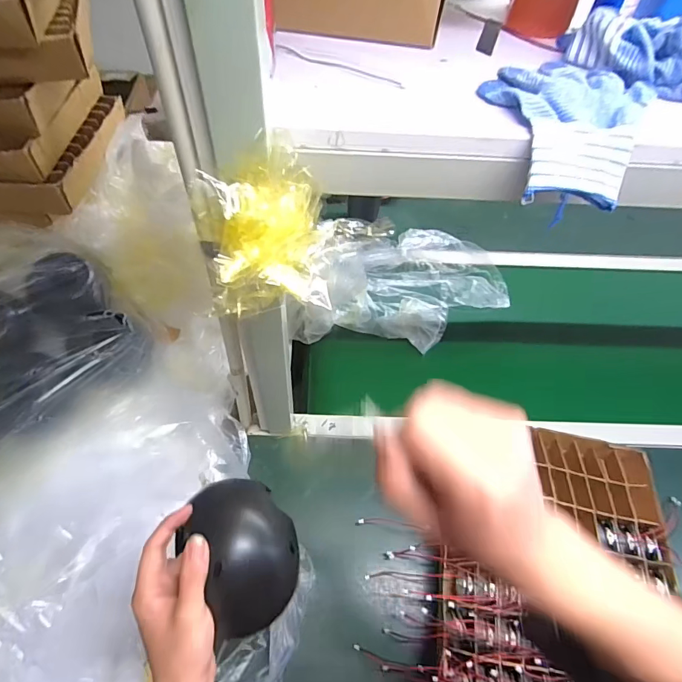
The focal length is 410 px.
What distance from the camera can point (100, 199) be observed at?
0.752 metres

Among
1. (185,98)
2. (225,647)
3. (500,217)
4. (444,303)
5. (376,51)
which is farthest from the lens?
(500,217)

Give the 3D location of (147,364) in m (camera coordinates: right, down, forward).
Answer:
(-0.311, 0.039, 0.641)

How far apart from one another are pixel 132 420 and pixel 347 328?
45.2 centimetres

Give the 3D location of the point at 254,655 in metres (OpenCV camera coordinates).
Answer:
(-0.115, 0.415, 0.512)

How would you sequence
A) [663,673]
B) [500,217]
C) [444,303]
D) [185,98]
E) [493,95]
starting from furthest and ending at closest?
[500,217] > [444,303] > [493,95] > [185,98] > [663,673]

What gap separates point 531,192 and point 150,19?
0.287 metres

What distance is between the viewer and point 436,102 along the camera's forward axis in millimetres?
378

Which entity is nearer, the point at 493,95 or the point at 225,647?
the point at 493,95

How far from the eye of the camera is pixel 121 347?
63.3 cm

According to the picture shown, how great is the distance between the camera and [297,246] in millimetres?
297

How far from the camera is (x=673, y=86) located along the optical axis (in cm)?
40.3

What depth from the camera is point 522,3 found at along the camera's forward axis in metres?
0.477

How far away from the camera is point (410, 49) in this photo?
0.442 meters

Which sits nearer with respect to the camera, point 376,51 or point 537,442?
point 376,51

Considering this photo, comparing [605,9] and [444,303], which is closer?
[605,9]

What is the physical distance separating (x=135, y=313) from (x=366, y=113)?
0.534 m

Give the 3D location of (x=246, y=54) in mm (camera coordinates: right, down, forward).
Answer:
(-57, -170, 253)

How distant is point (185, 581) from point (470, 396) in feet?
0.833

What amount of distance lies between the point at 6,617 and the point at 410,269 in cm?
92.9

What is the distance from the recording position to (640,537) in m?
0.609

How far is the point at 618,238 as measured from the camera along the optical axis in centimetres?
135.7
